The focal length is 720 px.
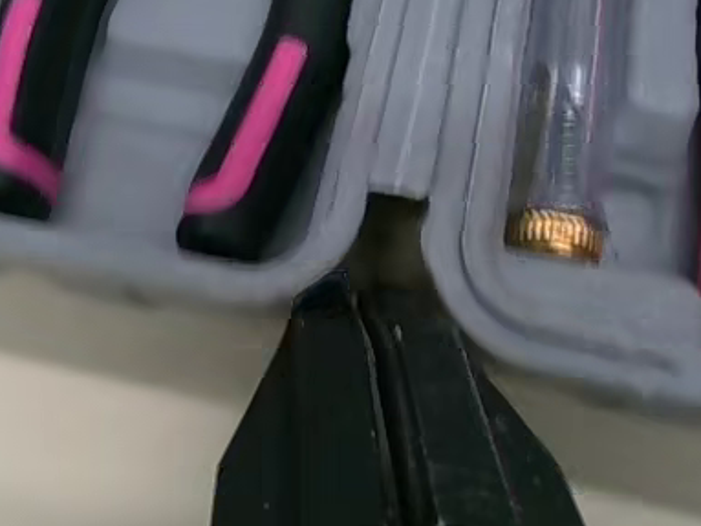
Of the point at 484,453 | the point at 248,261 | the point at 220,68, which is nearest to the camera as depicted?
the point at 484,453

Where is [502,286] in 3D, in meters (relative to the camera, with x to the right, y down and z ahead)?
(0.017, 0.003, 0.083)

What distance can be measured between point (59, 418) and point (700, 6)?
0.115 meters

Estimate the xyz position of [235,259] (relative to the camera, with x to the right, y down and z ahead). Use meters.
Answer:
(-0.015, 0.000, 0.090)

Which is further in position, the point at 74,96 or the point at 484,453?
the point at 74,96

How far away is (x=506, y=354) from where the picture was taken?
0.264 ft

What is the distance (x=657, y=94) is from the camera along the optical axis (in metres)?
0.105

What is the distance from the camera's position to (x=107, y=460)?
0.329 ft

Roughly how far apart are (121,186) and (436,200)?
1.91 inches

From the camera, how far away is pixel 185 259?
0.277 ft

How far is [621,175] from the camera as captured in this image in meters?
0.105

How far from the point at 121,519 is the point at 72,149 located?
54 millimetres

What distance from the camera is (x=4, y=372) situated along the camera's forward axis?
0.339 ft

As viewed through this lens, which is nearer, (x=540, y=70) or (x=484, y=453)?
(x=484, y=453)

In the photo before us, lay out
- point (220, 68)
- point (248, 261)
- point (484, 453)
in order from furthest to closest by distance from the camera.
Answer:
point (220, 68)
point (248, 261)
point (484, 453)

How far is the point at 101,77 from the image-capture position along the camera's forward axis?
0.361ft

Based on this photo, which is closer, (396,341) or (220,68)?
(396,341)

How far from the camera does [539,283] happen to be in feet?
0.279

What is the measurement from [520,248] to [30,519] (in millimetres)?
76

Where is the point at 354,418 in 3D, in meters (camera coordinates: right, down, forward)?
(0.000, 0.014, 0.067)

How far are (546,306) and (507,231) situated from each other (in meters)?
0.014

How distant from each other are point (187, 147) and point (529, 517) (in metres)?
0.073

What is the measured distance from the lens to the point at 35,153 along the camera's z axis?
95 mm
